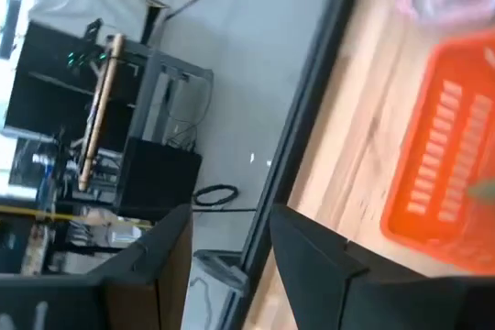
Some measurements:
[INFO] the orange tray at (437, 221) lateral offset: 4.8 in to the right
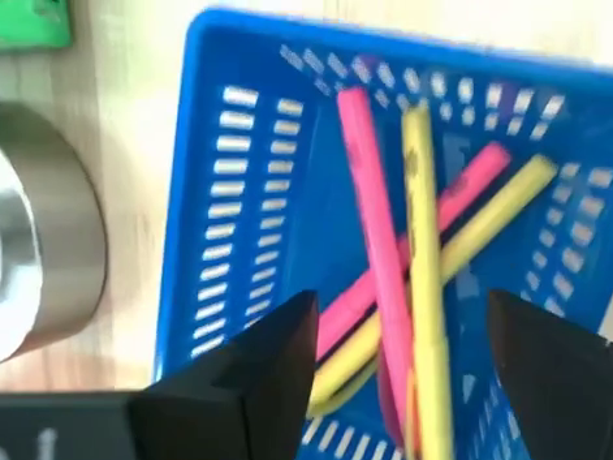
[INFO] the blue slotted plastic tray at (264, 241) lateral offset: 1.9 in to the left
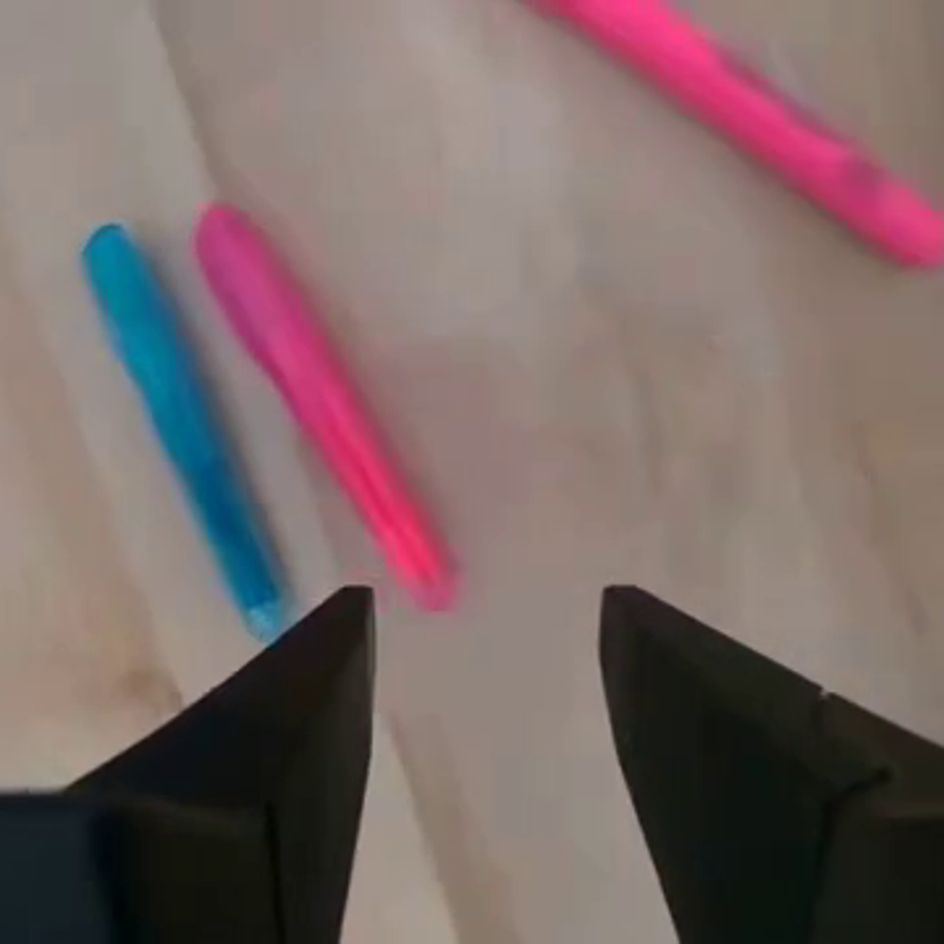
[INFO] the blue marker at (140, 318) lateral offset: 2.5 in to the left
